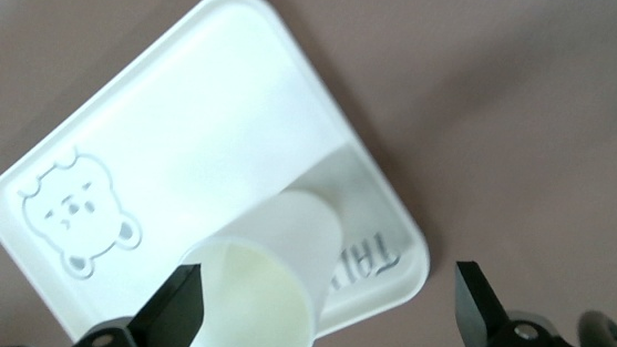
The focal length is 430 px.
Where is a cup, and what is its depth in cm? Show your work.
Pixel: (269, 262)
Edges: (184, 258), (325, 298)
Size in the image = sqrt((325 - 184)^2 + (298 - 258)^2) = 147 px
Physical size ≈ 7.0 cm
Depth = focal length * physical size / size in the image = 430 * 7.0 / 147 = 20.5 cm
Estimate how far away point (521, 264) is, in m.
0.25
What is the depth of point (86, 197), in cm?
32.7
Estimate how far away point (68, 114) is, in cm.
31.5
